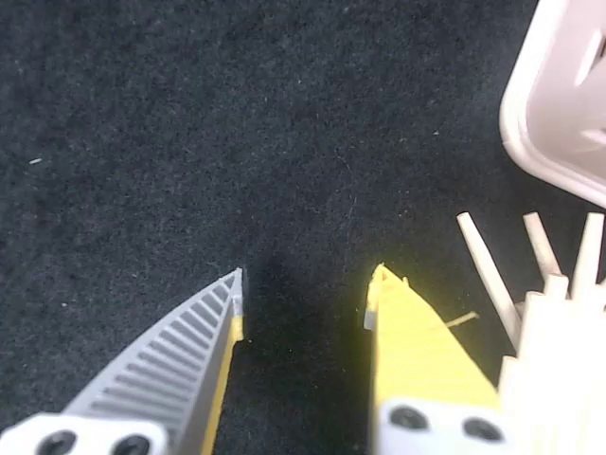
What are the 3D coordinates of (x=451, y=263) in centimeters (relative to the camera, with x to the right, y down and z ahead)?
(5.2, 1.4, 14.1)

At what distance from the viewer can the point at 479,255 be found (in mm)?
139

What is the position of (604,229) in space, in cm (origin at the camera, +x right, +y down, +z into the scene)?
(10.4, 0.3, 14.3)

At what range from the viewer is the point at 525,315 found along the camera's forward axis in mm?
128

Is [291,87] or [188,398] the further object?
[291,87]

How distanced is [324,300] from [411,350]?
0.05 m

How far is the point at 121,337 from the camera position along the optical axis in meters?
0.13

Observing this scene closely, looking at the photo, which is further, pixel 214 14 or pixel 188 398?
pixel 214 14

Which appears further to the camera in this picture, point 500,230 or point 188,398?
point 500,230

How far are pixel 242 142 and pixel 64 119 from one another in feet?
0.17

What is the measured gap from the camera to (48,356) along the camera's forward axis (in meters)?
0.13

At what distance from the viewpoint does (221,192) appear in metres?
0.13

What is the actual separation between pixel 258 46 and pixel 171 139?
0.04m

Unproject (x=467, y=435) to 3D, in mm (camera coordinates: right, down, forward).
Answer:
(29, 35, 71)

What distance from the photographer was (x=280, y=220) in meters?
0.13

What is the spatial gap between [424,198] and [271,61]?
2.52 inches

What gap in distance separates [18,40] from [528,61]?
0.15 metres

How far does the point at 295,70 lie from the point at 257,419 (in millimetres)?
110

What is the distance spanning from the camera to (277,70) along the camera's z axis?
0.13m

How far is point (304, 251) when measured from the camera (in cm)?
13.5

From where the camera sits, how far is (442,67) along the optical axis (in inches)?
5.33
